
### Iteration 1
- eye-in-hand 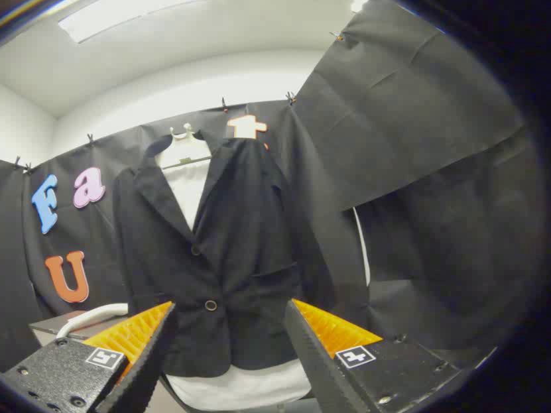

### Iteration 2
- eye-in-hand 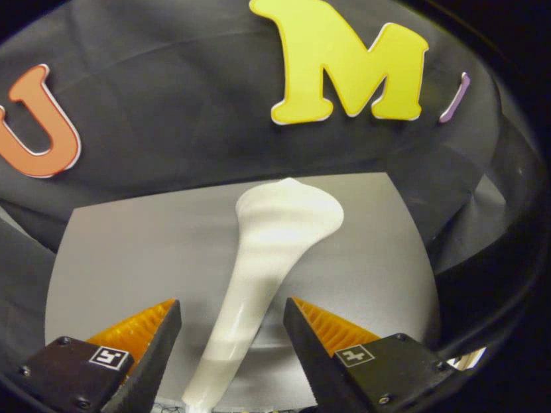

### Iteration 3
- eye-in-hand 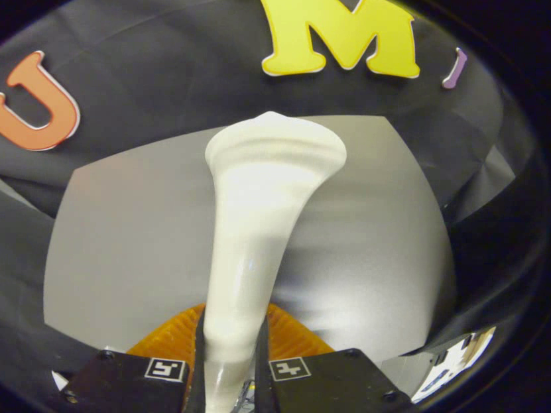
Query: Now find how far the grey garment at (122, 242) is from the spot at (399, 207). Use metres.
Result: 0.243
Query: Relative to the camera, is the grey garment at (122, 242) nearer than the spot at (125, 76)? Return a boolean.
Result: True
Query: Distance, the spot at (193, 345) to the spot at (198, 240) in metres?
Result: 0.093
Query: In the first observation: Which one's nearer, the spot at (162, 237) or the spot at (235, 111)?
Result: spot at (162, 237)
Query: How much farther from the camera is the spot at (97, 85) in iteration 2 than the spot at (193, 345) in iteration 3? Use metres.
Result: 0.109
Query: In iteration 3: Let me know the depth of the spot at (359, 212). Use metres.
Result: 0.162
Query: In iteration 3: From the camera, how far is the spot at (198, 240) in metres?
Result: 0.152
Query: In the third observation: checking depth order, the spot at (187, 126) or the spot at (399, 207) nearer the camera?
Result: spot at (399, 207)
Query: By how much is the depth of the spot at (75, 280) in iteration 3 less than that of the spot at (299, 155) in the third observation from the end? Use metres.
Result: 0.846
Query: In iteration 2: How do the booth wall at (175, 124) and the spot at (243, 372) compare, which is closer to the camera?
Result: spot at (243, 372)
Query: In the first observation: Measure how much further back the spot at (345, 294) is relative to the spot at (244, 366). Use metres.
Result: 0.577
